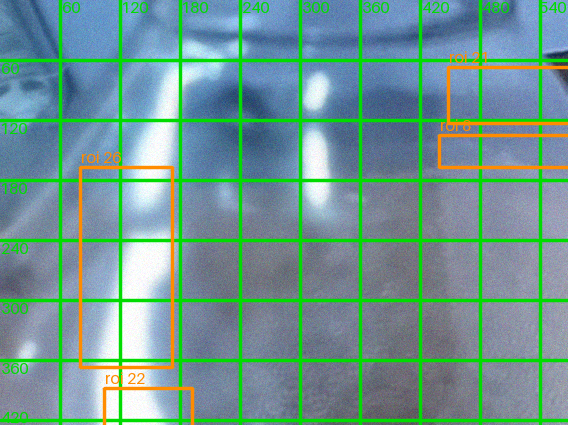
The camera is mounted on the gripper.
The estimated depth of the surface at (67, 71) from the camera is 815 mm.
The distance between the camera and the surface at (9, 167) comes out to 771 mm.
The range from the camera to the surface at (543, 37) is 711 mm.
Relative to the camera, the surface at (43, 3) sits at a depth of 754 mm.
